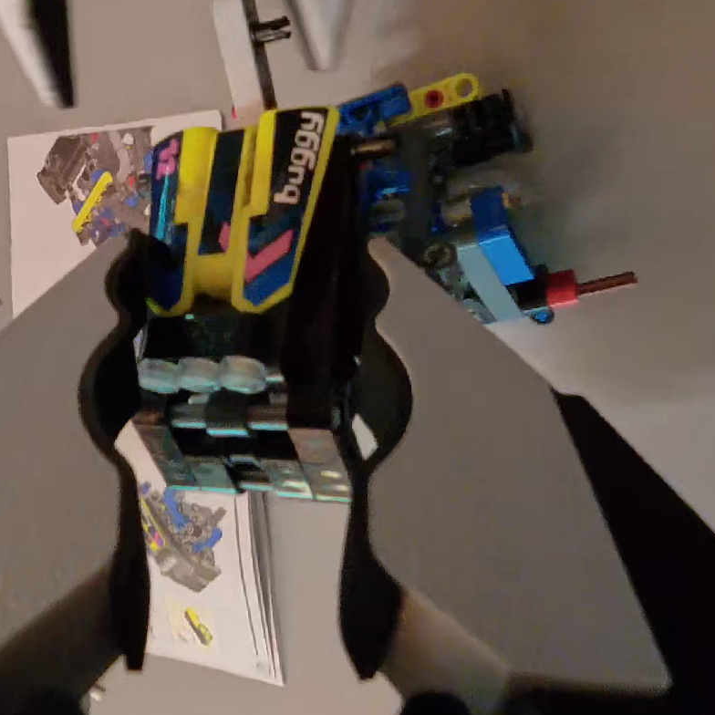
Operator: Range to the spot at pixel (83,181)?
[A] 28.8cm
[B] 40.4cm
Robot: [A]
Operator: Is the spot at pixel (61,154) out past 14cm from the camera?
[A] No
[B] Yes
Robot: [B]
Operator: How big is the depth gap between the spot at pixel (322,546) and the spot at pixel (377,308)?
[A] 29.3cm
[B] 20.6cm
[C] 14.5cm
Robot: [B]
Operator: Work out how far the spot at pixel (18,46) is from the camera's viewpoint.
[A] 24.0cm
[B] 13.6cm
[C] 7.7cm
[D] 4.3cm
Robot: [B]
